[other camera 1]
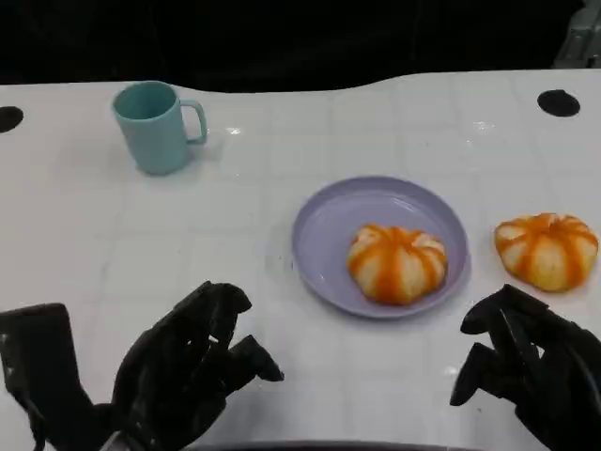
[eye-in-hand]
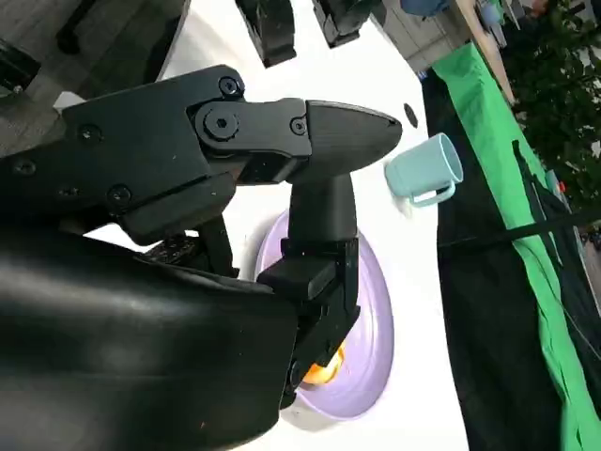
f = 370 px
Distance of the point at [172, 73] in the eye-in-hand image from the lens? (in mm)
297

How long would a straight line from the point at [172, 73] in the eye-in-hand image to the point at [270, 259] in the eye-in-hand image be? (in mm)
171

